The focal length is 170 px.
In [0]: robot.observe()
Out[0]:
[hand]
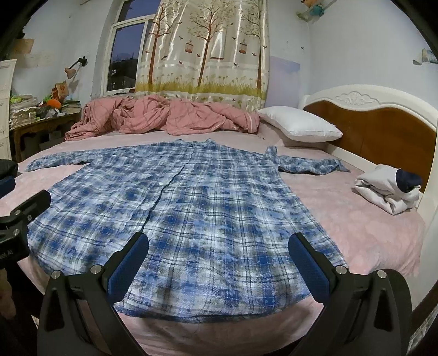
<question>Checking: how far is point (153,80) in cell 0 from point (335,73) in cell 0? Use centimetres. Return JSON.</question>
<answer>{"answer_cm": 154.3}</answer>
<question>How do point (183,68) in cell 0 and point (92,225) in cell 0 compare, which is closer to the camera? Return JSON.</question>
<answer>{"answer": "point (92,225) in cell 0"}</answer>
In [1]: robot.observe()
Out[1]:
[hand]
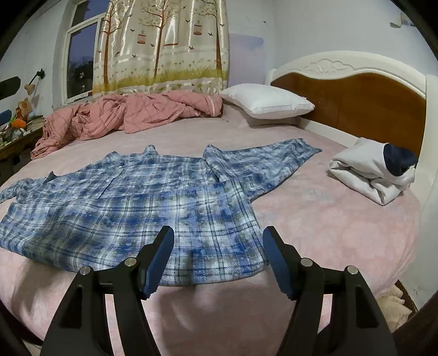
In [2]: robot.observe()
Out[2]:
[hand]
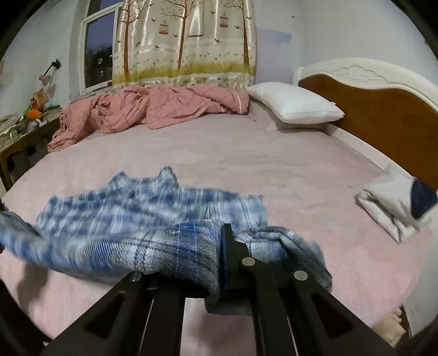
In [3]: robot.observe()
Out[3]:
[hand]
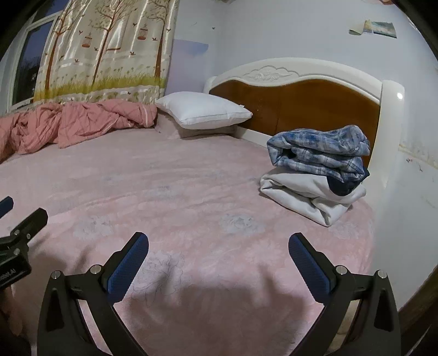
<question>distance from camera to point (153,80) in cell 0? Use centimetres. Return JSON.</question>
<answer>{"answer_cm": 120.7}</answer>
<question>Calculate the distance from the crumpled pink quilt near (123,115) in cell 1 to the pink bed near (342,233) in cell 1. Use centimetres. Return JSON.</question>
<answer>{"answer_cm": 124.4}</answer>
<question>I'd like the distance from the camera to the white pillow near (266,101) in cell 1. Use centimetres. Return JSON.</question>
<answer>{"answer_cm": 74.1}</answer>
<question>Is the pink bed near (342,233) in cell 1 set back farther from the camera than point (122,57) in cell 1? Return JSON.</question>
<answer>{"answer": false}</answer>
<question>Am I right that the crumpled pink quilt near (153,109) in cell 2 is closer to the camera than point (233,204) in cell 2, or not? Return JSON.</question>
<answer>{"answer": false}</answer>
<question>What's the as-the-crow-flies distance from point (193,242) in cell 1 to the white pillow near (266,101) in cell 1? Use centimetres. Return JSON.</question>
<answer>{"answer_cm": 78.8}</answer>
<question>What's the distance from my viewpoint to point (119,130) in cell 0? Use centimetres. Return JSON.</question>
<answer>{"answer_cm": 108.3}</answer>
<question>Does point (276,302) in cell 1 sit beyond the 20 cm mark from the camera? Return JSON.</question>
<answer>{"answer": false}</answer>
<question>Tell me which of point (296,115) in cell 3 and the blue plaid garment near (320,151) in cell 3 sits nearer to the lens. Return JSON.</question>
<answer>{"answer": "blue plaid garment near (320,151) in cell 3"}</answer>
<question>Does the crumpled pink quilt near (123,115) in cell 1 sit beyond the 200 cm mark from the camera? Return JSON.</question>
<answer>{"answer": false}</answer>
